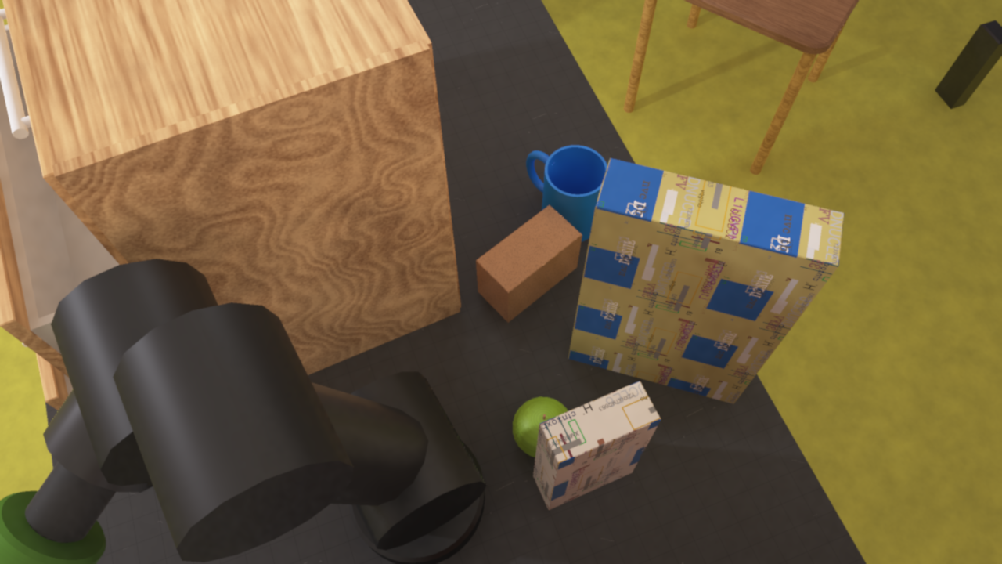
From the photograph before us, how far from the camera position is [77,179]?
51.3 centimetres

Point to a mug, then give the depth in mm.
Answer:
(572, 178), 967 mm

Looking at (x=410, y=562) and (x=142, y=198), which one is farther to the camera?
(x=410, y=562)

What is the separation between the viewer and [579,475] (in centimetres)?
73.0

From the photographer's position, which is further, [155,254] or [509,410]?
[509,410]

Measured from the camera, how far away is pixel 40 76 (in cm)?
54.3

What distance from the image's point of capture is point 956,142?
2104 mm

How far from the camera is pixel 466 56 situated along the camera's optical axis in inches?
43.94

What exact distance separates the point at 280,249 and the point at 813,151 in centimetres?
178.0

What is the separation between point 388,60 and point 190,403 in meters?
0.267

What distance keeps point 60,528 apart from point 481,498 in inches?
15.15

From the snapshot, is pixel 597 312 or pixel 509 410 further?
pixel 509 410

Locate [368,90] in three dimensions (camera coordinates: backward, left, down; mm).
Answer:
(-561, 95, -137)

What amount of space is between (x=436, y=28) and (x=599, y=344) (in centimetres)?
56.7

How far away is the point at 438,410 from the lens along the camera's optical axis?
0.685 metres

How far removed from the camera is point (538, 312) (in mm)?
923

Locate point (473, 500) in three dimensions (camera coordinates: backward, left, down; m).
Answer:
(-0.698, 0.025, 0.194)

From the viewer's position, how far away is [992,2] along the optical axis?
235.0 centimetres
